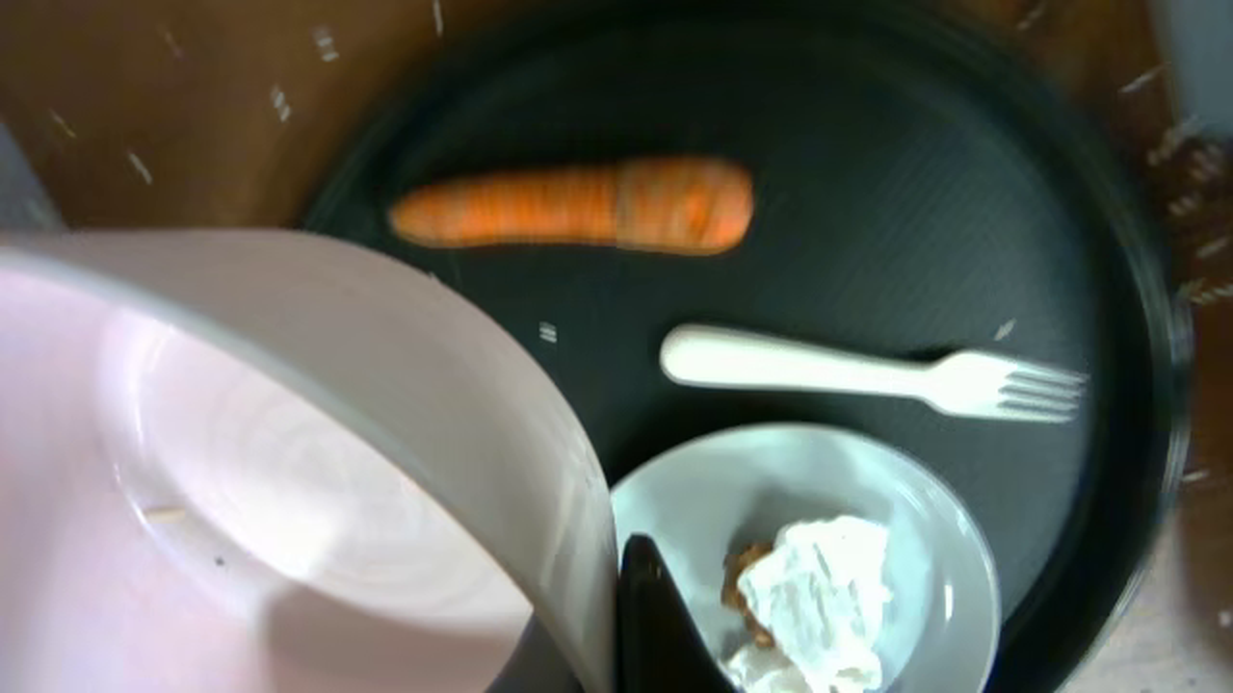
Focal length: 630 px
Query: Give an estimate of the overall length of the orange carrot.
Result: 5.1 inches
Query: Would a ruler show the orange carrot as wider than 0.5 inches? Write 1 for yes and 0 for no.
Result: 1
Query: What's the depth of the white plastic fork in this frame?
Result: 9.9 inches
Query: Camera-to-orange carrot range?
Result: 8.3 inches
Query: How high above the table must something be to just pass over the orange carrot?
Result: 1.3 inches
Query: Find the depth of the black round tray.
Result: 9.4 inches
